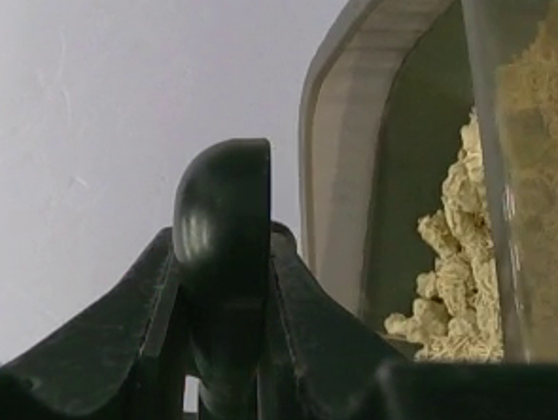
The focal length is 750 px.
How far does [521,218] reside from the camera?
0.587 feet

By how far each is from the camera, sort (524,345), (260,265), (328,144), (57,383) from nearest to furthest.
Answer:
(57,383) < (260,265) < (524,345) < (328,144)

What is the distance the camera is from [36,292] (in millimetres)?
762

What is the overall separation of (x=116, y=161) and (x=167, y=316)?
693 mm

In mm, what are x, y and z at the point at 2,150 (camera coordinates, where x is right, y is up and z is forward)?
(-285, 61, 749)

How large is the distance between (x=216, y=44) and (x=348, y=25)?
49.6 centimetres

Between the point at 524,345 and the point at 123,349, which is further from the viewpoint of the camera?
the point at 524,345

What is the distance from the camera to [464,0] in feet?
0.63

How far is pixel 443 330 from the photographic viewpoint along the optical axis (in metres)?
0.39

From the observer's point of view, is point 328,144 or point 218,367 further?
point 328,144

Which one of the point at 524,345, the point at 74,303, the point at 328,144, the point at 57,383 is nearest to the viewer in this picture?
the point at 57,383

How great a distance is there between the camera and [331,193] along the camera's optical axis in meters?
0.40

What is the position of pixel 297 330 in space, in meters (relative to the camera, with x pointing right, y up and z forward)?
(0.002, -0.015, 0.094)

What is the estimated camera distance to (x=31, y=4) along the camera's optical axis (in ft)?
2.46

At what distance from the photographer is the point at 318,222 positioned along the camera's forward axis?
39.1 centimetres

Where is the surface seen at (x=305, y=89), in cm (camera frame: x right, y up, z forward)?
(1.3, 6.1, 37.7)

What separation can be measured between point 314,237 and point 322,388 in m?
0.31

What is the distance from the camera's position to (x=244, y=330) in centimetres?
11.1

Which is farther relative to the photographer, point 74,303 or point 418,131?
point 74,303

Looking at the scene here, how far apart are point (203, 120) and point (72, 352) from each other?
0.71m

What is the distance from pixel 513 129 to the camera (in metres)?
0.18

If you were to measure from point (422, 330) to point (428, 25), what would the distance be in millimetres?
155

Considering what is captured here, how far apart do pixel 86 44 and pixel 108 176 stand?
14.1 cm
